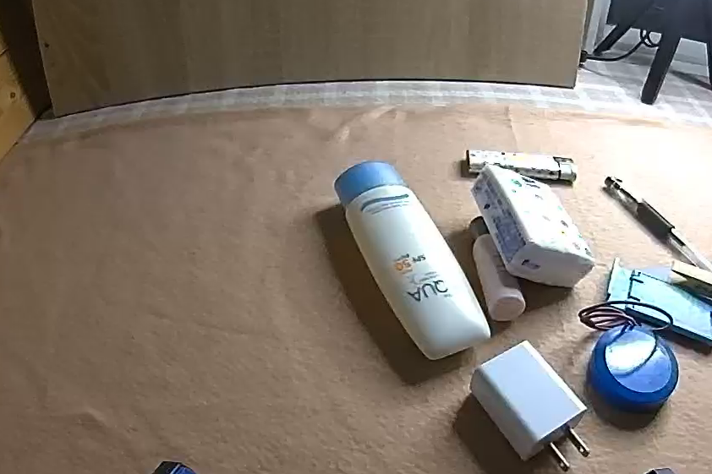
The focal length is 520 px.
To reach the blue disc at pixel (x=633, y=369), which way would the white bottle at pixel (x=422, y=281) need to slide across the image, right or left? right
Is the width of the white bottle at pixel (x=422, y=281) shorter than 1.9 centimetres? no
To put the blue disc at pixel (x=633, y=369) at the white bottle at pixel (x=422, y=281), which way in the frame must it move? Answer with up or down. up
